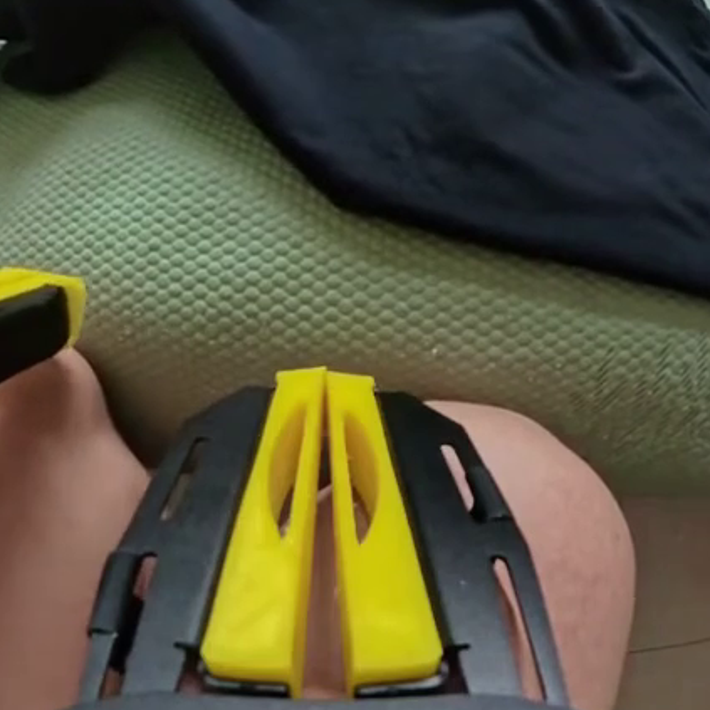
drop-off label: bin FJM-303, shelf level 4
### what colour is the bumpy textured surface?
light green

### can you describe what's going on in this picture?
a gripper with two jaws is pointed at a bumpy, textured padded surface with a piece of dark cloth draped over the far side. someone's bare knees are visible behind and beside the gripper.

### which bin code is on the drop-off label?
FJM-303

### Please give distance of the point at x=452, y=341 from the black short-sleeve shirt located at x=469, y=64. A rough figure will do. Don't use digits.
fourteen centimetres

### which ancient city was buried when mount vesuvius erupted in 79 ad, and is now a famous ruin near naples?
pompeii

### How far from the camera would you say the black short-sleeve shirt located at x=469, y=64 is? A rough figure will do. Don't use digits.
twenty-one centimetres

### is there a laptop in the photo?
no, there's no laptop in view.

